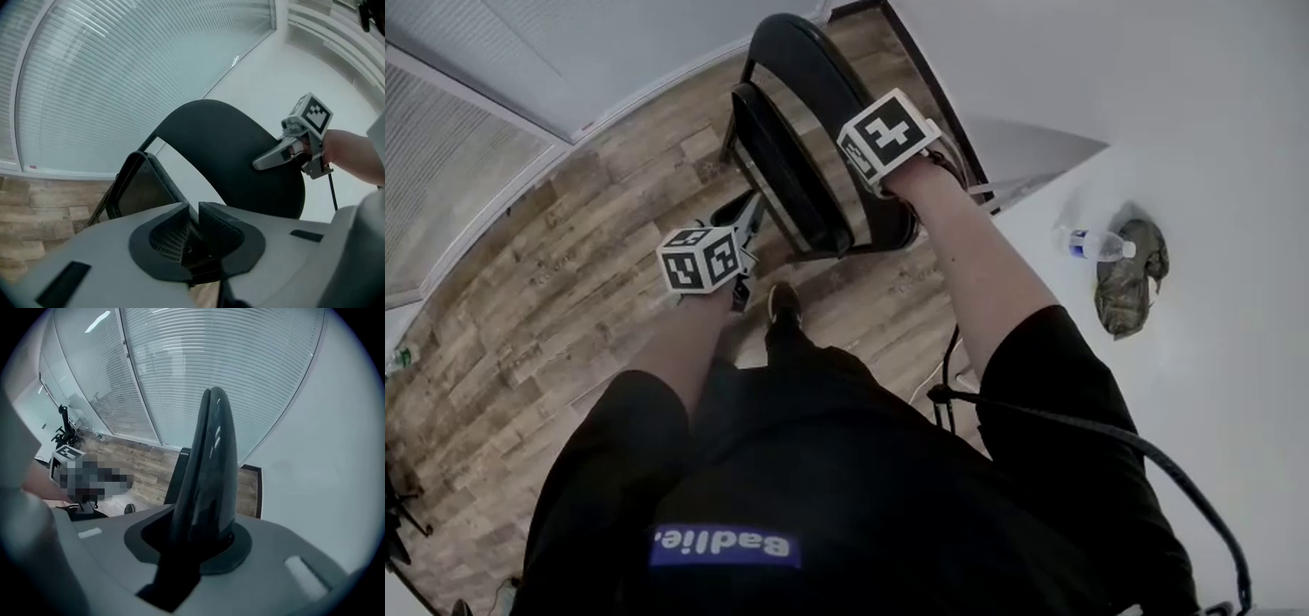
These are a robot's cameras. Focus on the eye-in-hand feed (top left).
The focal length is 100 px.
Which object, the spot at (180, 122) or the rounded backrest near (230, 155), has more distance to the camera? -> the spot at (180, 122)
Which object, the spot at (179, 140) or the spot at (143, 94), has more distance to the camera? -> the spot at (143, 94)
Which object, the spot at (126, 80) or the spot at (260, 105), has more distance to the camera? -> the spot at (260, 105)
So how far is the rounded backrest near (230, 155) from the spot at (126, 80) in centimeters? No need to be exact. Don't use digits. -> sixty-three centimetres
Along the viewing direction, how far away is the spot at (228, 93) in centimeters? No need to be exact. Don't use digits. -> eighty-two centimetres
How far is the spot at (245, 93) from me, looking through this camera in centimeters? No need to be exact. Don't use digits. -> seventy-seven centimetres
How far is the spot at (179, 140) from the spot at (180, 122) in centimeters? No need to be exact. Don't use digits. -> five centimetres
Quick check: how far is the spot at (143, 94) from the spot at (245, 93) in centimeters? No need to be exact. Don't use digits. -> eighty centimetres
